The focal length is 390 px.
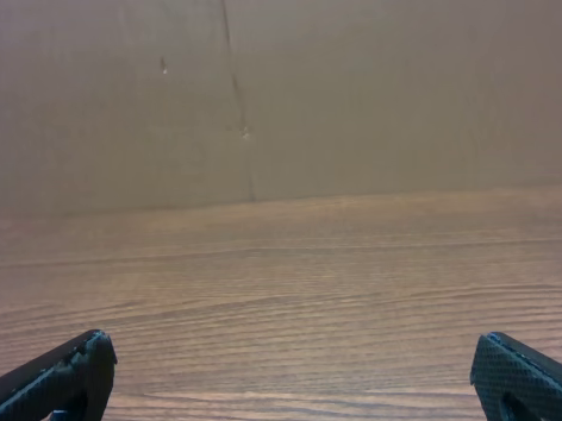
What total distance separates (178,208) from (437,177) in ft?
1.404

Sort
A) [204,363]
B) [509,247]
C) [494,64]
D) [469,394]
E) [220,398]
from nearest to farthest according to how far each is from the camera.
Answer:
[469,394], [220,398], [204,363], [509,247], [494,64]

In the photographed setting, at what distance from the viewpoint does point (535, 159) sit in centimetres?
56.6

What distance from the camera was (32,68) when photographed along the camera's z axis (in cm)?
57.5

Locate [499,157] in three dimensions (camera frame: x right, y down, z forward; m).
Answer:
(0.330, -0.080, 0.570)

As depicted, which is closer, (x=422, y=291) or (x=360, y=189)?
(x=422, y=291)

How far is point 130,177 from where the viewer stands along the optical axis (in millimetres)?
646

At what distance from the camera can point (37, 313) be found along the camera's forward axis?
0.438 meters

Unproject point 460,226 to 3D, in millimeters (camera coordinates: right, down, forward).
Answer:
(235, 21, 496)

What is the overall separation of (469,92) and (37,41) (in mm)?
618

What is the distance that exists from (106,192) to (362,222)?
16.97 inches

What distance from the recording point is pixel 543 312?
0.341 meters

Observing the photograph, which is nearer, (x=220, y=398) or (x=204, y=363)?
(x=220, y=398)

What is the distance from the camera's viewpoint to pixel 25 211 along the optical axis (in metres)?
0.698

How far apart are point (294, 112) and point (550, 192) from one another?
0.395 m

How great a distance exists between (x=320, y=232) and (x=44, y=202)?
497 millimetres

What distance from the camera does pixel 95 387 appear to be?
0.291ft

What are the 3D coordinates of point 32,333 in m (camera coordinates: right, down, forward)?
(-0.258, 0.128, 0.407)

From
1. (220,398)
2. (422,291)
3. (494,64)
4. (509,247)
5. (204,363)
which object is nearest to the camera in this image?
(220,398)

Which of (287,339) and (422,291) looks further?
(422,291)

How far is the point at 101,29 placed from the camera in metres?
0.540

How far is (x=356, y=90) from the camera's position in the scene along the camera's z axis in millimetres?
548

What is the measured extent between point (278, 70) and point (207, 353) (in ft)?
1.268
